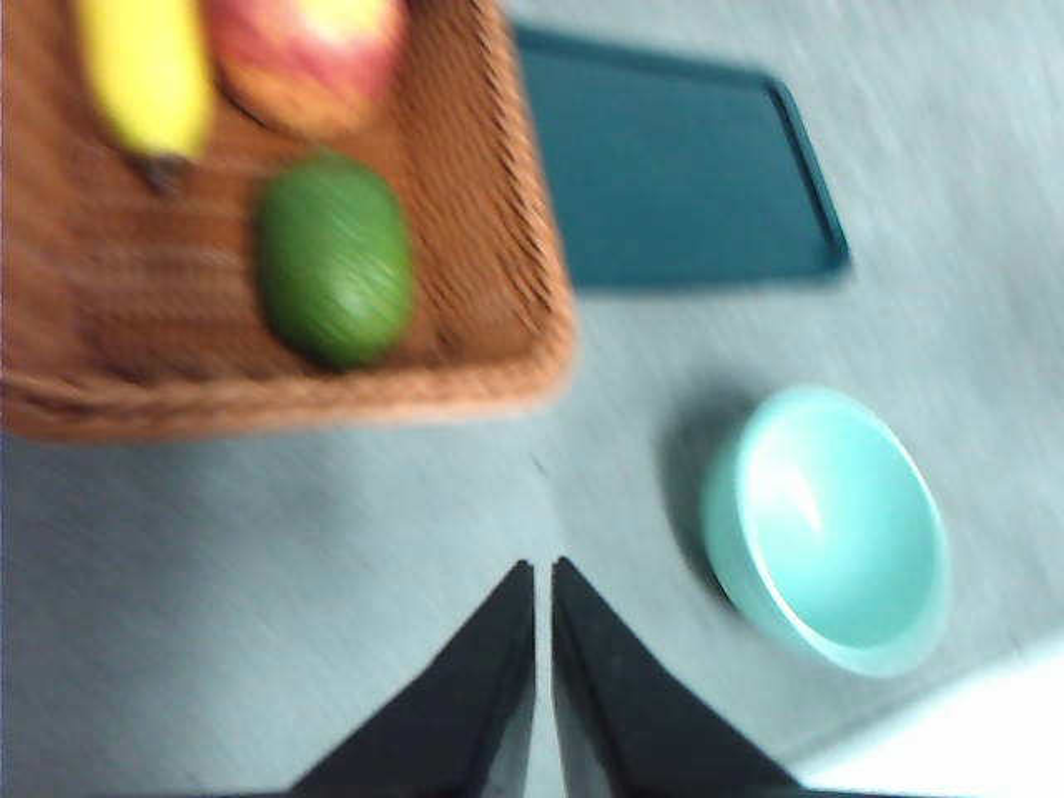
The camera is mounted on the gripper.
1. With image rows numbered from the top starting at zero, is the row number of the red-orange apple smaller than that of the dark green avocado?
yes
2. Suppose the picture is spun 180°: on which side of the yellow banana does the dark green avocado land, left or right?
left
3. Suppose a fan blew on the red-orange apple from the side that faces away from the centre of the picture. Which way would it get pushed, right or left?
right
4. If a sheet were pulled sideways across the picture so it covered the red-orange apple before the yellow banana, which side would it come from, left or right?
right
